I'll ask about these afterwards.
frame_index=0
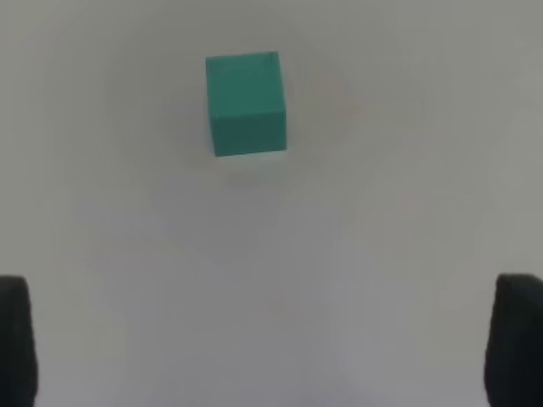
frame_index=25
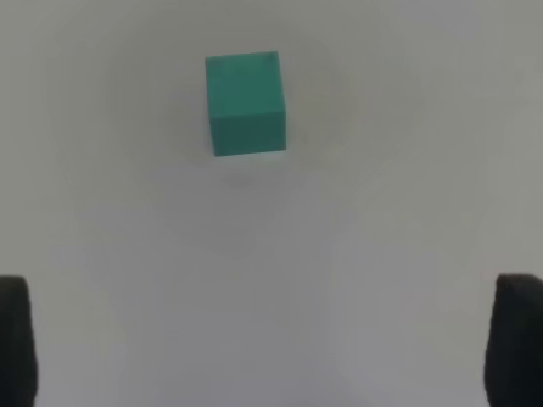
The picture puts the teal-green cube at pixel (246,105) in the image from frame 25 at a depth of 38 cm.
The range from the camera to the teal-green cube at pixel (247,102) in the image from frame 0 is 38 cm.
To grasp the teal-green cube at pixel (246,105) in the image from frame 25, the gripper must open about 4 cm.
